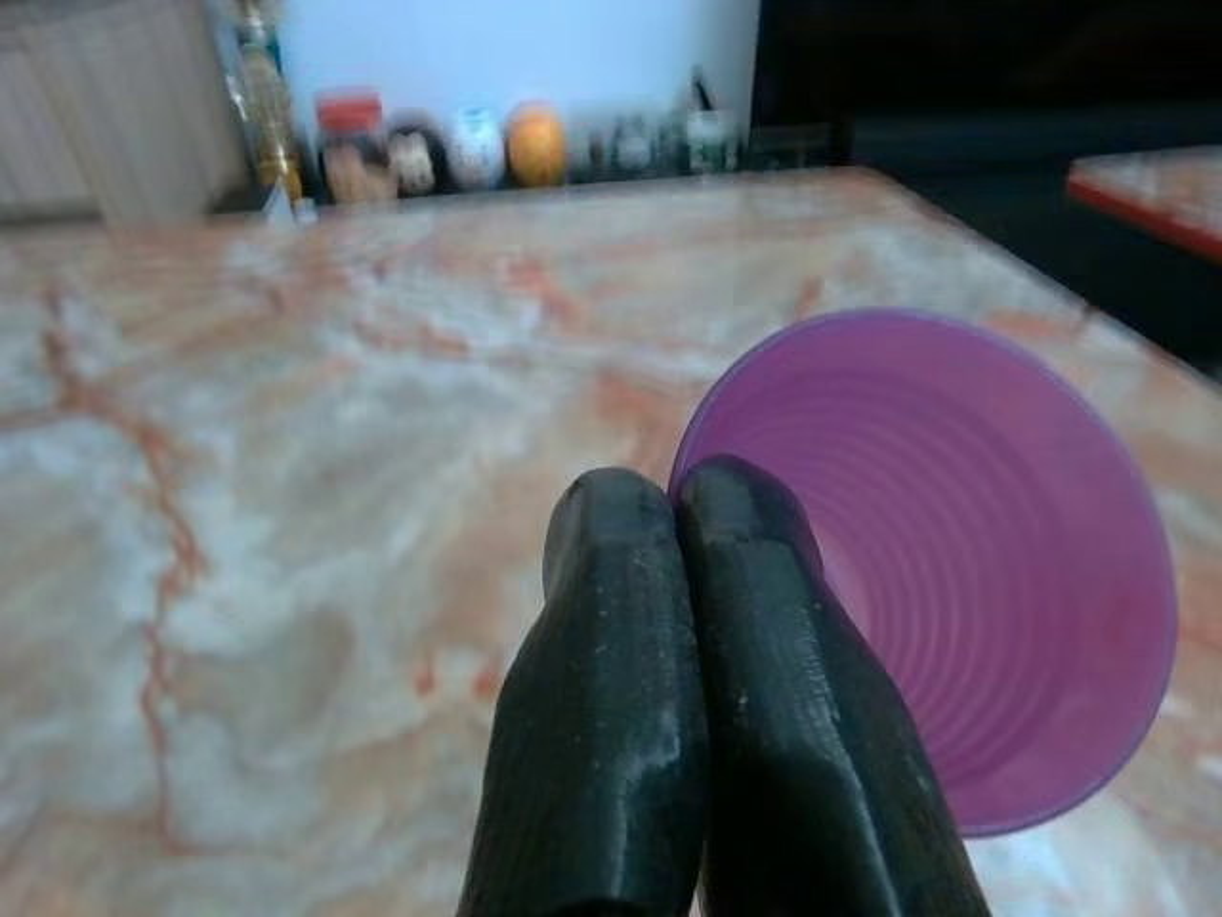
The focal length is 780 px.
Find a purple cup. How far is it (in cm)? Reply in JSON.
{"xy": [986, 524], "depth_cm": 13.8}
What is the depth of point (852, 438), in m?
0.146
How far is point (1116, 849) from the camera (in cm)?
23.5
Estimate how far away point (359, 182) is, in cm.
121.8
